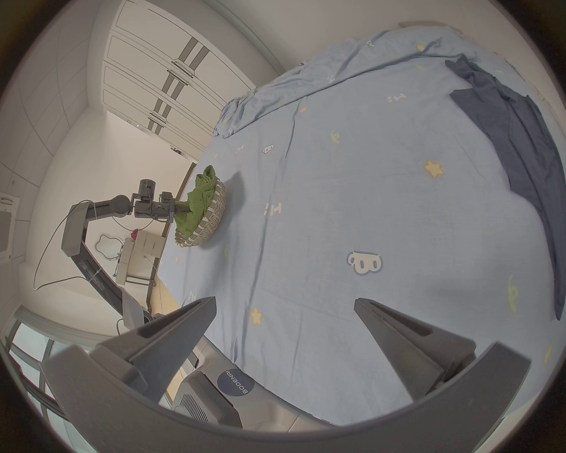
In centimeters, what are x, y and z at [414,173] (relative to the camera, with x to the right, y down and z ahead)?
(22.2, -8.9, 19.8)

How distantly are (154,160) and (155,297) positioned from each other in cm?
274.1

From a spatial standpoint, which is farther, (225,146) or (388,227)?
(225,146)

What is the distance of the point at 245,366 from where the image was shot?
0.251 meters

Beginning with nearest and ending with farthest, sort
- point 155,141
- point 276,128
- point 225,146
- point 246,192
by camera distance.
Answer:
point 246,192
point 276,128
point 225,146
point 155,141

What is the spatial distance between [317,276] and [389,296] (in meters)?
0.115

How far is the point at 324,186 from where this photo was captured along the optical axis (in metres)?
0.298

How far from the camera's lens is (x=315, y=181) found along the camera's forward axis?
0.315m

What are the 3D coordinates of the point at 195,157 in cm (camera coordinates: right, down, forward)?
(-127.8, -102.4, 195.7)

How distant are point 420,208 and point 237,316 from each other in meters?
0.411

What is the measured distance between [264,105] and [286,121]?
25.1 cm

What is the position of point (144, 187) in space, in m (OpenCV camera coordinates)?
(-0.437, -0.125, 0.373)

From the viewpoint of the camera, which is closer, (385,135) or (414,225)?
(414,225)

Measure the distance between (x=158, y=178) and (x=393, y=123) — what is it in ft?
12.546

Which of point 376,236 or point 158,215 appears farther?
point 158,215

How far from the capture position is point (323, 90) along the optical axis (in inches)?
17.24

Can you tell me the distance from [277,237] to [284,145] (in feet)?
0.947

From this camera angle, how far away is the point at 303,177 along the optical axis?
34.0 centimetres

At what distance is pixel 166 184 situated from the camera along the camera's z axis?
2816mm

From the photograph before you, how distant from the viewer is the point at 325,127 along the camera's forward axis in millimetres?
357

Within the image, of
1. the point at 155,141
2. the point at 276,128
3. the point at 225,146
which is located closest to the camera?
the point at 276,128

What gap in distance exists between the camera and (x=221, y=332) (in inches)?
12.61

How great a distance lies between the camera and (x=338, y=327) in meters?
0.195
